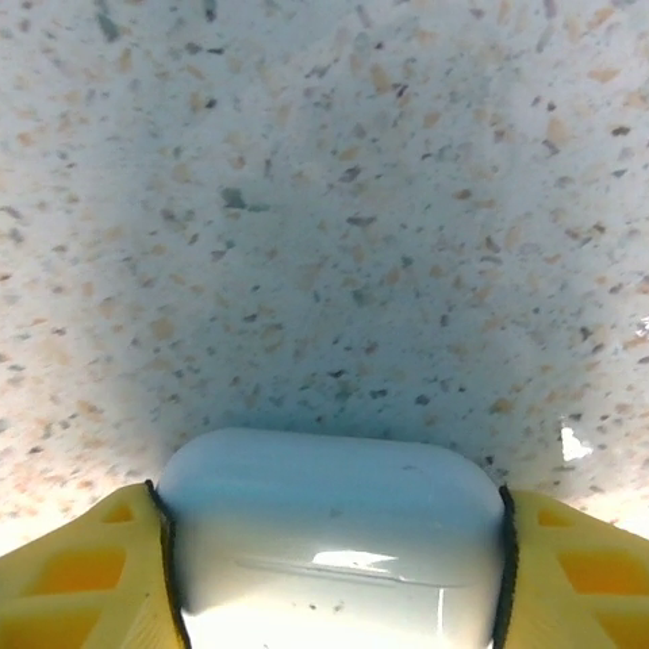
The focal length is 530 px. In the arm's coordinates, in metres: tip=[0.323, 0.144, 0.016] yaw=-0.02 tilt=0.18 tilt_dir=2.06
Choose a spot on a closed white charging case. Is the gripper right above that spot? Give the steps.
Closed white charging case: pixel (331, 534)
Where the gripper would land: (343, 526)
Gap right in the picture ≈ -0.001 m
Gap up in the picture ≈ 0.008 m
Picture right, in the arm's axes = (cos(yaw), sin(yaw)) = (cos(-0.02), sin(-0.02)) = (1.000, -0.020)
Picture up, in the arm's axes = (-sin(yaw), cos(yaw)) = (0.020, 1.000)
Move = gap right × picture right + gap up × picture up = -0.001 × (1.000, -0.020) + 0.008 × (0.020, 1.000) = (-0.001, 0.008) m
Goal = tip + move = (0.323, 0.144) + (-0.001, 0.008) = (0.322, 0.152) m
Distance to move = √((-0.001)² + 0.008²) = 0.008 m
Lined up (within 0.02 m)? 0.008 < 0.02, so yes
